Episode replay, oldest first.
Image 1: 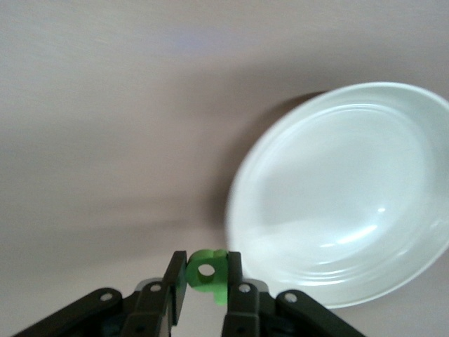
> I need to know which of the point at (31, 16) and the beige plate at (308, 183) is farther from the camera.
beige plate at (308, 183)
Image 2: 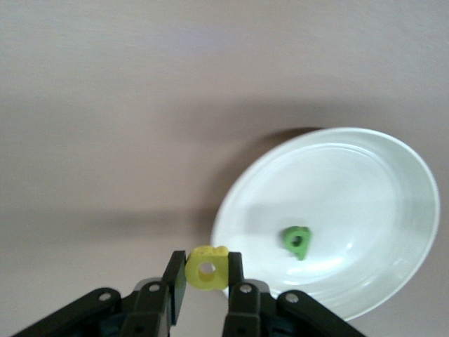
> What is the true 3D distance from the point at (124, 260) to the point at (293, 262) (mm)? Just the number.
158
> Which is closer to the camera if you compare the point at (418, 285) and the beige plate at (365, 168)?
beige plate at (365, 168)
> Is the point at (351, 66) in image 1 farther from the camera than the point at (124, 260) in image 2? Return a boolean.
False
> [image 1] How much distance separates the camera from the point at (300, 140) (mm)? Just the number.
200
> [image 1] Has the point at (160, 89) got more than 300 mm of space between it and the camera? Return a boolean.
False
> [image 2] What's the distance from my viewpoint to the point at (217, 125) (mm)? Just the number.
212
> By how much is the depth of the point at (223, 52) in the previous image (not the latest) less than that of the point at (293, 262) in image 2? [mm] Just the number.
81
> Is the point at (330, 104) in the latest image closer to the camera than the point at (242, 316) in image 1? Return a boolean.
False
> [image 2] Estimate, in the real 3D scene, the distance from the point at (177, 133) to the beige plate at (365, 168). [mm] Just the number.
161
